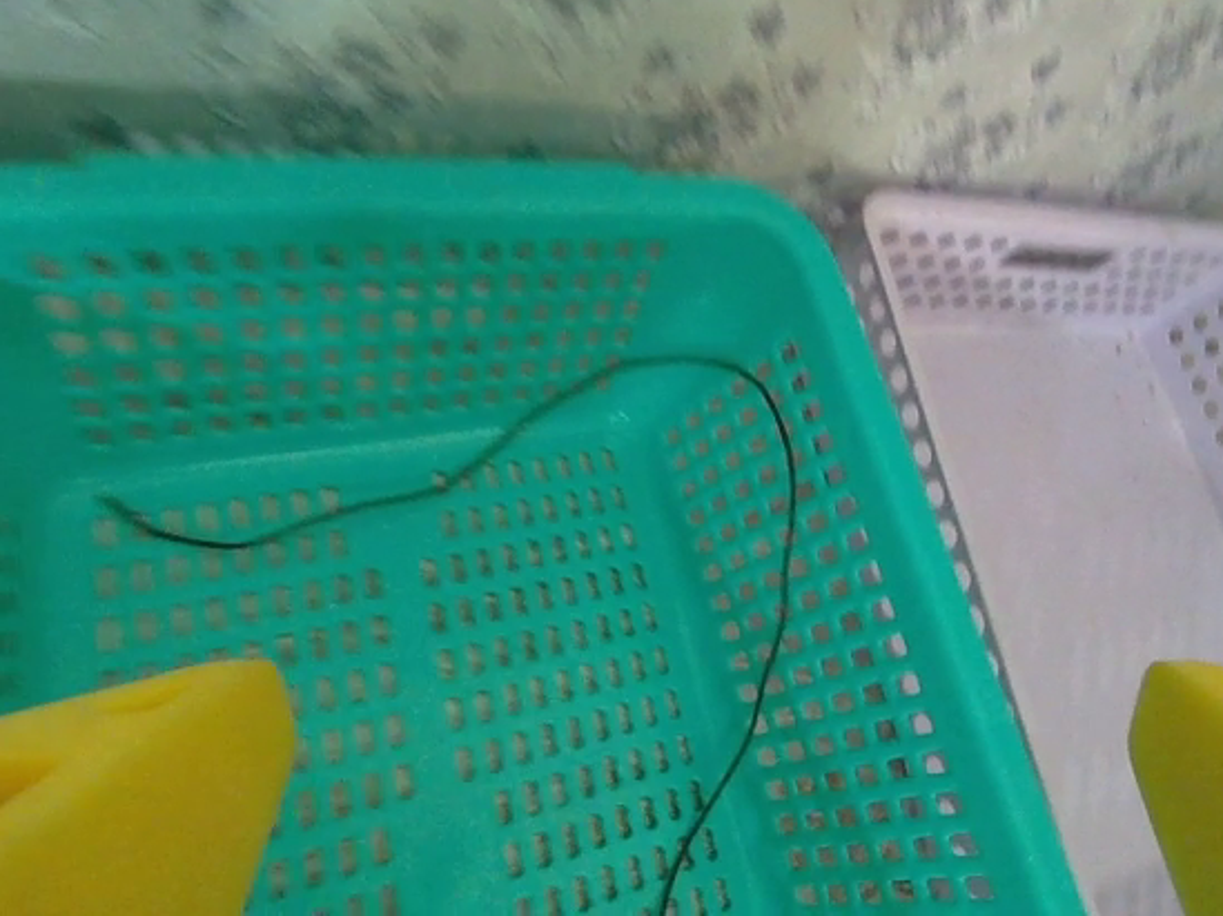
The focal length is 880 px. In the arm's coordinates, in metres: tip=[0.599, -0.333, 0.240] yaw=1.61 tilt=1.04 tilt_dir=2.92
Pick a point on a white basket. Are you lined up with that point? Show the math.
White basket: at (1159, 480)
Going straight down, the gripper lands at: (428, 834)
Error right in the picture ≈ 0.341 m
Error up in the picture ≈ 0.173 m
Picture right, in the arm's axes = (cos(yaw), sin(yaw)) = (cos(1.61), sin(1.61)) = (-0.039, 0.999)
Picture up, in the arm's axes = (-sin(yaw), cos(yaw)) = (-0.999, -0.039)
Move = error right × picture right + error up × picture up = 0.341 × (-0.039, 0.999) + 0.173 × (-0.999, -0.039) = (-0.186, 0.334) m
Goal = tip + move = (0.599, -0.333) + (-0.186, 0.334) = (0.413, 0.001) m
Distance to move = √((-0.186)² + 0.334²) = 0.382 m
Lined up (within 0.02 m)? 0.382 ≥ 0.02, so no
